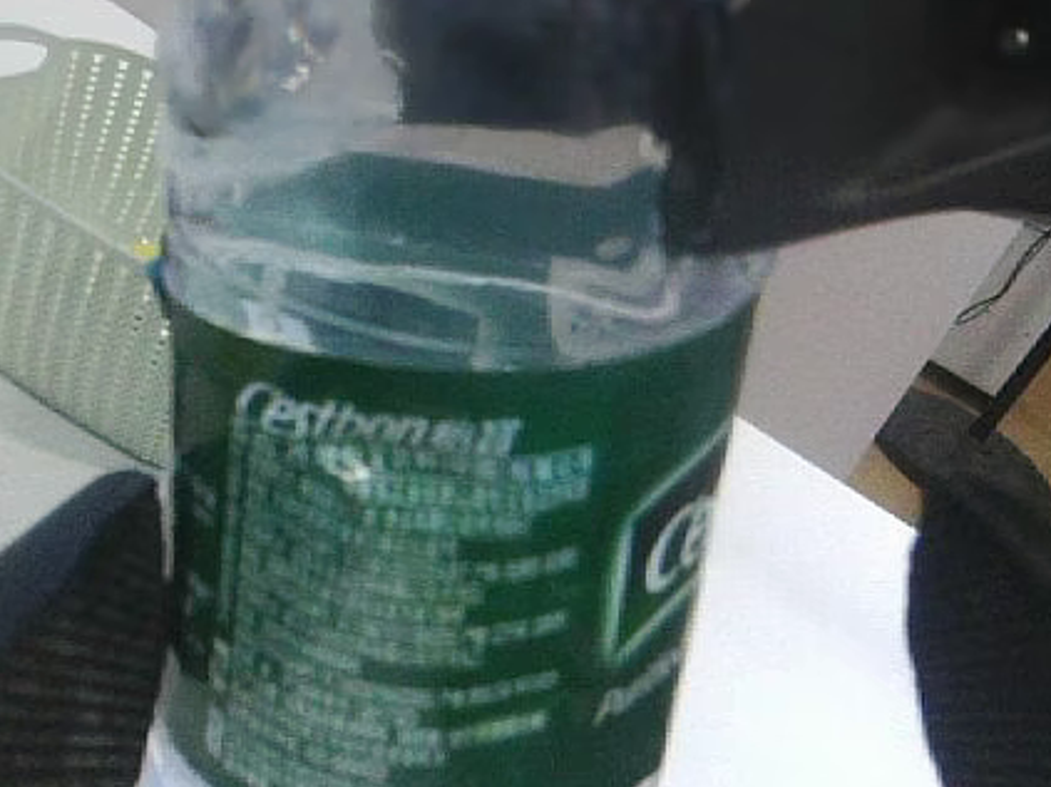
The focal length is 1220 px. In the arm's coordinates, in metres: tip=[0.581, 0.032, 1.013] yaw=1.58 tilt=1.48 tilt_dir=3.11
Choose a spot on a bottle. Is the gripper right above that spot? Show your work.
Bottle: at (441, 602)
Going straight down, the gripper lands at: (537, 558)
Gap right in the picture: about -0.013 m
Gap up in the picture: about -0.022 m
Picture right, in the arm's axes = (cos(yaw), sin(yaw)) = (cos(1.58), sin(1.58)) = (-0.009, 1.000)
Picture up, in the arm's axes = (-sin(yaw), cos(yaw)) = (-1.000, -0.009)
Move = gap right * picture right + gap up * picture up = -0.013 * (-0.009, 1.000) + (-0.022) * (-1.000, -0.009) = (0.022, -0.013) m
New position = tip + move = (0.581, 0.032) + (0.022, -0.013) = (0.603, 0.019) m
Length of the move = sqrt(0.022^2 + (-0.013)^2) = 0.026 m
Lined up (within 0.02 m)? 0.026 >= 0.02, so no
